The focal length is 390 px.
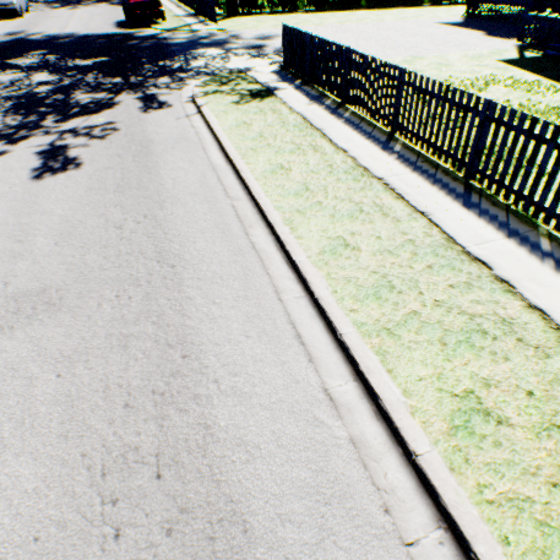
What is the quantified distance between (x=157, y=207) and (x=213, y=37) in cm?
1730

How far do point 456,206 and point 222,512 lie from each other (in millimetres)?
5151

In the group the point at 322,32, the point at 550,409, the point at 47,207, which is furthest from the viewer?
the point at 322,32

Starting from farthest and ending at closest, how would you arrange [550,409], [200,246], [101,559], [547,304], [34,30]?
1. [34,30]
2. [200,246]
3. [547,304]
4. [550,409]
5. [101,559]

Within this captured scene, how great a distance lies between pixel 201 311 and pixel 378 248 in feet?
7.70

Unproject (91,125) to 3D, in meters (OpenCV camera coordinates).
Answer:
(-4.40, -3.59, 9.67)

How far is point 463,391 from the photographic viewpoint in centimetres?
325

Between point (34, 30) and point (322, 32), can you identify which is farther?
point (34, 30)

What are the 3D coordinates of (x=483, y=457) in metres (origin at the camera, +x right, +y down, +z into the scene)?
(1.52, 1.33, 2.78)

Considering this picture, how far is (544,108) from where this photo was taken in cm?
975

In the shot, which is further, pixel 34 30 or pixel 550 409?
pixel 34 30

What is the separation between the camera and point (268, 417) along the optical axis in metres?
3.28

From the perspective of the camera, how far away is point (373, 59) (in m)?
8.69

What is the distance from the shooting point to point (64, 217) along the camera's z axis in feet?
20.2

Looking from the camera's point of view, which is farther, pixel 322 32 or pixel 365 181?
pixel 322 32

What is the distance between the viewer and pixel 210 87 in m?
11.8

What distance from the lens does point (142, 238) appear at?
18.5 feet

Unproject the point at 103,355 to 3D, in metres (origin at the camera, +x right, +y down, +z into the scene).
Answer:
(-1.72, 0.76, 3.92)

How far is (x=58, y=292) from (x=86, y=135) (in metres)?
5.76

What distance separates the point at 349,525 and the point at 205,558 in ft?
3.21

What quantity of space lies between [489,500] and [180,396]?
255 cm

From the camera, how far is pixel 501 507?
2.50 metres

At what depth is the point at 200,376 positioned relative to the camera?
144 inches
